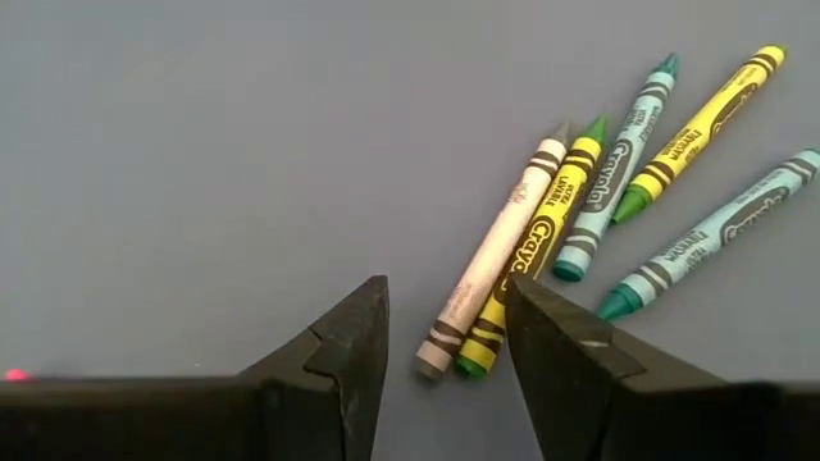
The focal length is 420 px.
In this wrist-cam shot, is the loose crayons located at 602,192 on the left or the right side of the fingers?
Right
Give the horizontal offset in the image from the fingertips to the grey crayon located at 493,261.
Right by 1.3 cm
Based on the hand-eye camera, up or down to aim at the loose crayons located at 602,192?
Up
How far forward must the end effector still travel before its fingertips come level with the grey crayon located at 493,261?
About 0.9 cm
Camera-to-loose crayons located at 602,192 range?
About 12.6 cm
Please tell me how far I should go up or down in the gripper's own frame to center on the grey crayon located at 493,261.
Up by 0.7 cm
